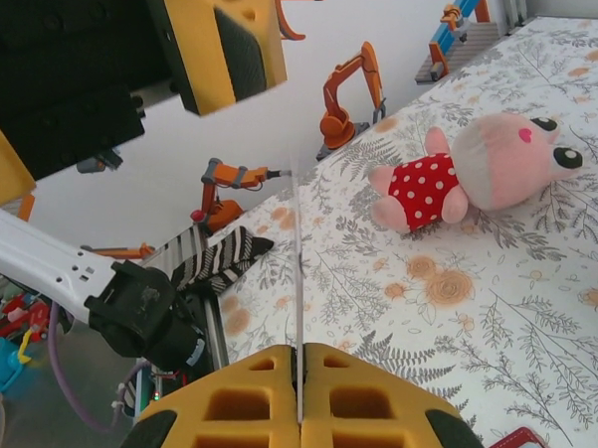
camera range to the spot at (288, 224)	614 mm
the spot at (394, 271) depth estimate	443 mm
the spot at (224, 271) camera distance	596 mm
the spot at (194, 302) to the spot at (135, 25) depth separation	425 mm
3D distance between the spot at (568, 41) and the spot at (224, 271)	626 mm
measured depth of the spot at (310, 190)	652 mm
